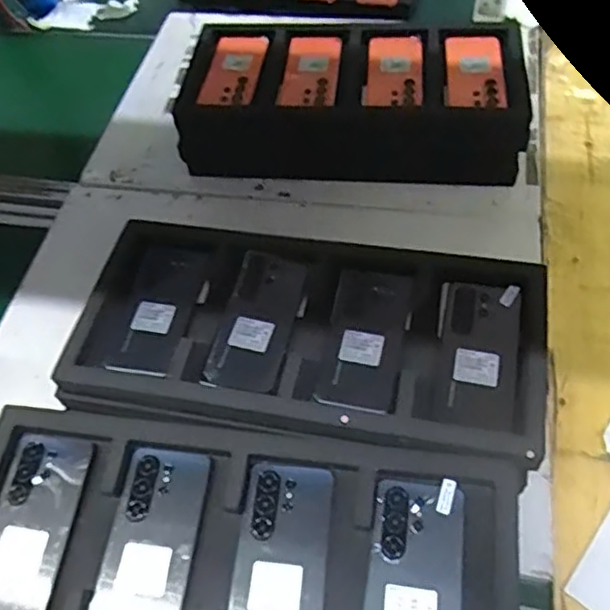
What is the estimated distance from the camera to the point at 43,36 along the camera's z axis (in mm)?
1270

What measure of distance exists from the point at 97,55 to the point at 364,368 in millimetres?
991

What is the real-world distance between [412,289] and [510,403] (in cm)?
15.9

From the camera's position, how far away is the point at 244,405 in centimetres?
61.1

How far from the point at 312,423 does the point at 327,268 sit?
18.7 centimetres

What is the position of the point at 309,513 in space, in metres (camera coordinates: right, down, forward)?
(0.004, 0.182, 0.550)

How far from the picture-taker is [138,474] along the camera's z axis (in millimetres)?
579

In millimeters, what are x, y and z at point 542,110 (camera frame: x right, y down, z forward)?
(374, -306, 990)

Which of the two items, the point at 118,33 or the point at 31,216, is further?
the point at 118,33

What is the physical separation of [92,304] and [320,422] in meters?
0.291

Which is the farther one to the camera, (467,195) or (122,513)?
(467,195)

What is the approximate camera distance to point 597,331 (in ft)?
2.525

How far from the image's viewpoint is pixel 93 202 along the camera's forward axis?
3.105 ft

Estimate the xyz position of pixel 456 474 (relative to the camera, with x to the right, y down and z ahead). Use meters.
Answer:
(0.133, 0.149, 0.553)

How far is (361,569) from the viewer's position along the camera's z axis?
1.722 ft

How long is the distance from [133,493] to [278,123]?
539mm

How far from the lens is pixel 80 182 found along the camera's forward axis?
3.203ft

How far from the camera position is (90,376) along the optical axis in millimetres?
644

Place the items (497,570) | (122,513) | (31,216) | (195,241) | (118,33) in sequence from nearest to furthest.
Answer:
1. (497,570)
2. (122,513)
3. (195,241)
4. (31,216)
5. (118,33)

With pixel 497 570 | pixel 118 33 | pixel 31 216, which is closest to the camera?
pixel 497 570

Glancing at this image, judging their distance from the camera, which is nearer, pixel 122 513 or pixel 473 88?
pixel 122 513

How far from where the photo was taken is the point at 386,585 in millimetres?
516

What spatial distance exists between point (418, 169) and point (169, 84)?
0.506m
